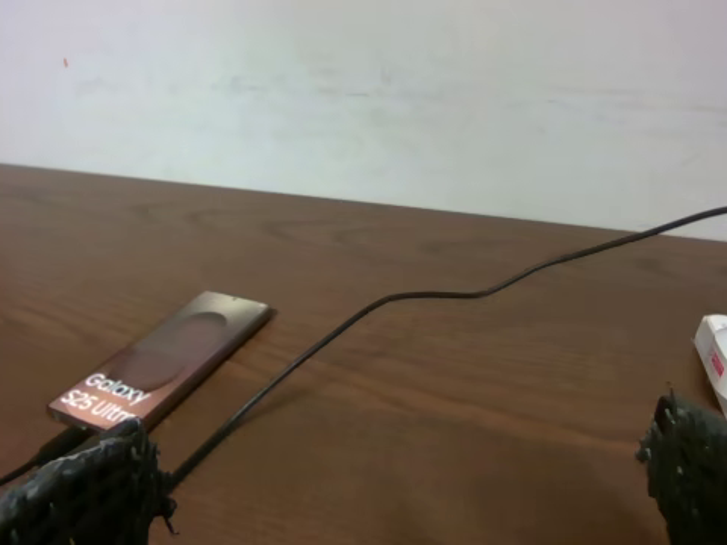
the phone located at [153, 373] horizontal side vs hand	left
fingers to the phone located at [153, 373] forward along the gripper's axis	0.22 metres
